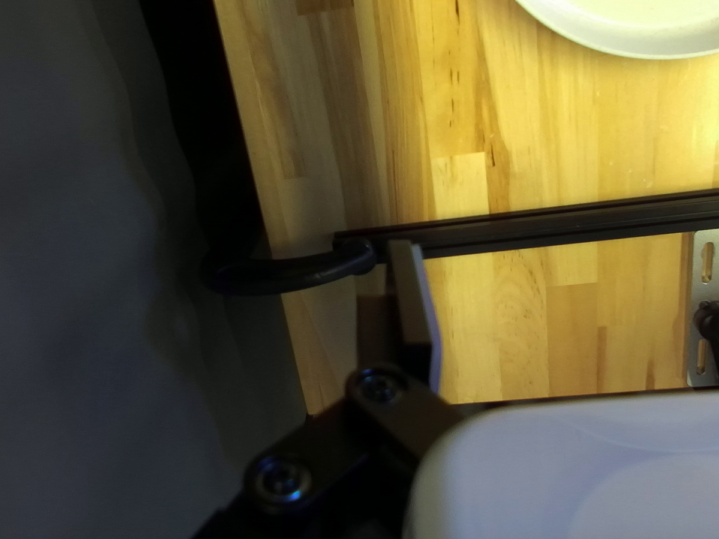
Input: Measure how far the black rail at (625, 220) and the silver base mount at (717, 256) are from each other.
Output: 6.9 cm.
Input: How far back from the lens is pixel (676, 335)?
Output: 45.5 cm.
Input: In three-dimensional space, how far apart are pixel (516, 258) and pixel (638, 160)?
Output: 9.7 cm.
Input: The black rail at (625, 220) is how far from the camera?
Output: 41.5 cm.
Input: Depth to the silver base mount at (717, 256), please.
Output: 42.6 cm.
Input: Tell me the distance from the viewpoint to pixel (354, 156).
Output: 41.6 cm.
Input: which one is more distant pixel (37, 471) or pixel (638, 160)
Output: Pixel (638, 160).
